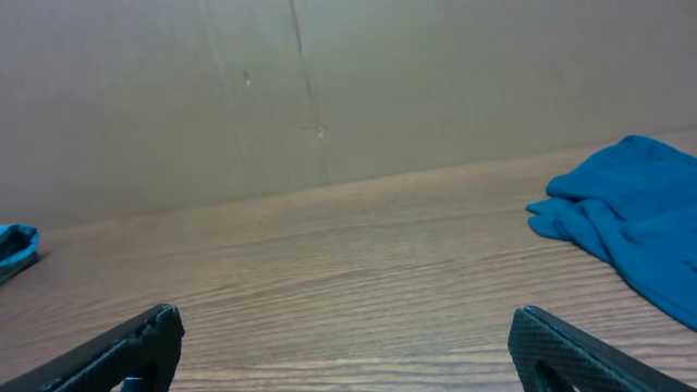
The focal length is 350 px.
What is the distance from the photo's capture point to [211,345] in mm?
349

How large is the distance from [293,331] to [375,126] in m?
0.371

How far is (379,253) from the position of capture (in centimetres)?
43.1

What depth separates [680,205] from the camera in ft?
1.217

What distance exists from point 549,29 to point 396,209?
1.158 ft

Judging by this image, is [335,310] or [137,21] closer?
[335,310]

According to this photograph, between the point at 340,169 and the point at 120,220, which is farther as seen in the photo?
the point at 120,220

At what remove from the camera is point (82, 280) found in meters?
0.521

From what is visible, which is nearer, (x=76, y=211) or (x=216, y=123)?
(x=216, y=123)

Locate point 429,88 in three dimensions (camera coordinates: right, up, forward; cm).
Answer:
(13.6, 17.1, 57.0)

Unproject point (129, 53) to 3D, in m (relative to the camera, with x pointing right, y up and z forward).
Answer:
(-0.355, 0.231, 0.574)

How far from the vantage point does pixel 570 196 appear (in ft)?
1.413

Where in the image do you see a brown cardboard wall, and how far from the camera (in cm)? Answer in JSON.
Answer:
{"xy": [327, 88], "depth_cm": 58.1}

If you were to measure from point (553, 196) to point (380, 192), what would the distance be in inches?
9.73

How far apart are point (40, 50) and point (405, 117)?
2.018ft

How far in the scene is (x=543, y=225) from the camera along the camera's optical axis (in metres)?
0.400

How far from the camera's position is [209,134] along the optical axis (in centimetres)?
62.6

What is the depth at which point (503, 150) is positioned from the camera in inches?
23.72
